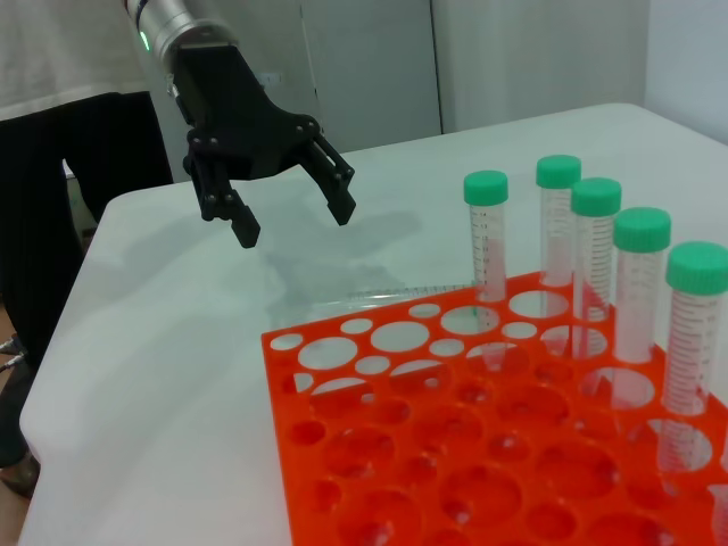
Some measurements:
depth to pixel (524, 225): 0.57 m
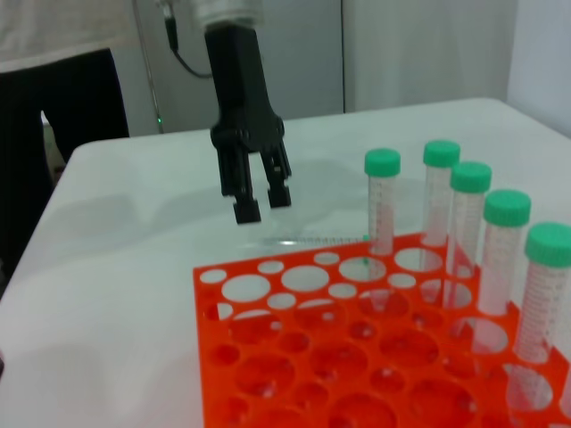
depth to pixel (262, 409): 0.25 m
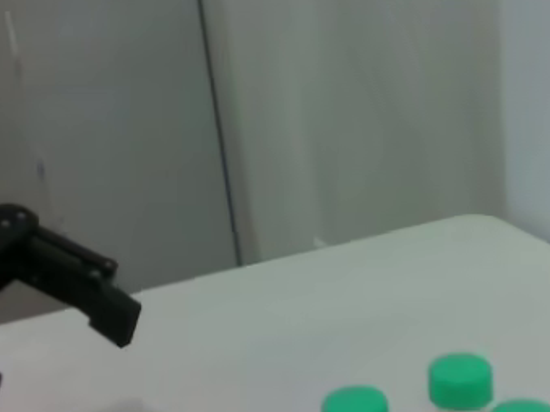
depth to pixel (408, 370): 0.58 m
